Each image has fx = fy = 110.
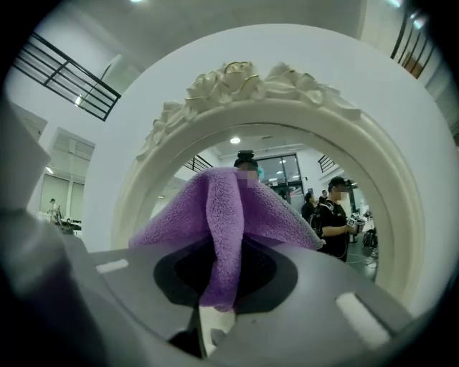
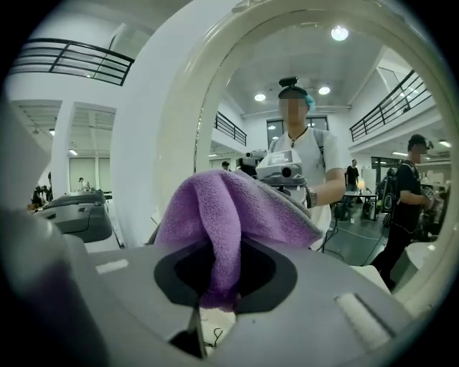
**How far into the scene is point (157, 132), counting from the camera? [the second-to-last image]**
Around 139 millimetres

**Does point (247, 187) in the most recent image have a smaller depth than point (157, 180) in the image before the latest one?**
Yep

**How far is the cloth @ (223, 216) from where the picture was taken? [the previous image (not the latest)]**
Around 89 millimetres

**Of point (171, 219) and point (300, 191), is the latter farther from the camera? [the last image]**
Yep

